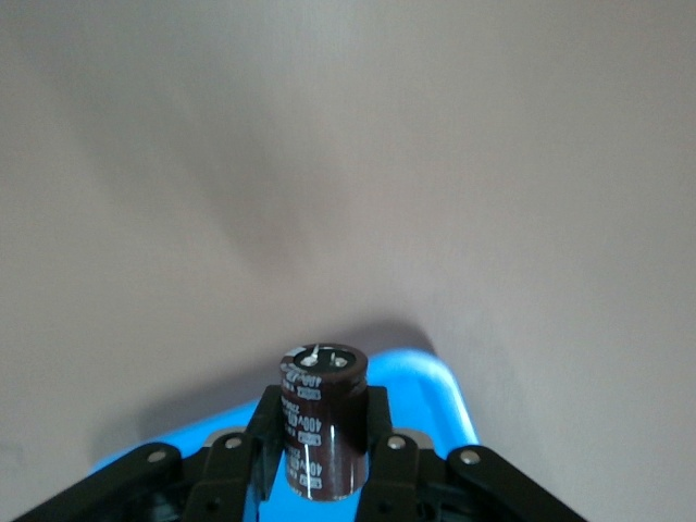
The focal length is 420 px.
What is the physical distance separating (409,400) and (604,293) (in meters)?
0.150

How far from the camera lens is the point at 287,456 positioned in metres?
0.142

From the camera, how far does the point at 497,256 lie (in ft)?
0.902

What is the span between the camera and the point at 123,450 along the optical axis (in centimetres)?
30.3

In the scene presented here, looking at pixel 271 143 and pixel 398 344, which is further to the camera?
pixel 398 344

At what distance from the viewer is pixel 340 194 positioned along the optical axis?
266 mm

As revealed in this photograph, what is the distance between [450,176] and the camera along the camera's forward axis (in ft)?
0.867

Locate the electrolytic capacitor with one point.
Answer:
(322, 418)

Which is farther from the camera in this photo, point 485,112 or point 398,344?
point 398,344

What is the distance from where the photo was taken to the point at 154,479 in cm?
10.3

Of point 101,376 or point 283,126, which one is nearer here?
point 283,126

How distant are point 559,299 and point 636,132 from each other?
0.115 metres

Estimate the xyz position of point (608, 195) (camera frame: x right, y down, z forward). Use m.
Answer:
(0.164, -0.045, 0.267)

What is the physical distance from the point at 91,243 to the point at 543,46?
30.6 centimetres

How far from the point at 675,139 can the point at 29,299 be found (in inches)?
16.91

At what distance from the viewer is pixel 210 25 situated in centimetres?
24.5

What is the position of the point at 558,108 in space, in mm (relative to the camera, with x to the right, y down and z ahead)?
(127, -97, 256)

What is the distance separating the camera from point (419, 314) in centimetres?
28.3
